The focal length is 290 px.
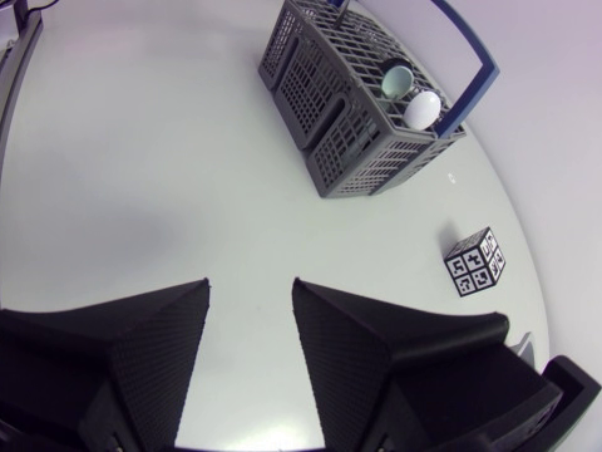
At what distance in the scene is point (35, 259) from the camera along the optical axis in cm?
15.3

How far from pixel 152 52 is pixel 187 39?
2.46 inches

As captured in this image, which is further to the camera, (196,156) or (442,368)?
(196,156)

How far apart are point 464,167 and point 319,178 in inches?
14.72

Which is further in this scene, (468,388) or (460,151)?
(460,151)

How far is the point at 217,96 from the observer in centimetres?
29.7

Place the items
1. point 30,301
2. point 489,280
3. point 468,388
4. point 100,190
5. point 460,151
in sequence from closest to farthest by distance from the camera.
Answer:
point 468,388, point 30,301, point 100,190, point 489,280, point 460,151

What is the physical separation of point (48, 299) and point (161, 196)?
0.438ft

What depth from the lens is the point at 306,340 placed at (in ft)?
0.373

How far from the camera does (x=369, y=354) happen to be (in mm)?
66

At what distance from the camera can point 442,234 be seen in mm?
370

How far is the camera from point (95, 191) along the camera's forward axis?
0.198 m

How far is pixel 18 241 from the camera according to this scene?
0.487ft

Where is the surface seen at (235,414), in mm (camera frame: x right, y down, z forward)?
(-44, 148, 182)

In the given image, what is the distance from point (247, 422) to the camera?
7.22 inches

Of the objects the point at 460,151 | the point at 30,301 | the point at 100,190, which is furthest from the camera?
the point at 460,151

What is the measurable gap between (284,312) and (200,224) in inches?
4.06

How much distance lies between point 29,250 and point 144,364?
0.200 meters

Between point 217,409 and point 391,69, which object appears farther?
point 391,69

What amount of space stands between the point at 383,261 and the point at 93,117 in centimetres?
34.5

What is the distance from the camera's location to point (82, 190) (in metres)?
0.192

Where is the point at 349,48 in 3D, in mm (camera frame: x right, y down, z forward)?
(53, -167, 233)

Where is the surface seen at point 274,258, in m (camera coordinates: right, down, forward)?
(-0.023, 0.028, 0.249)
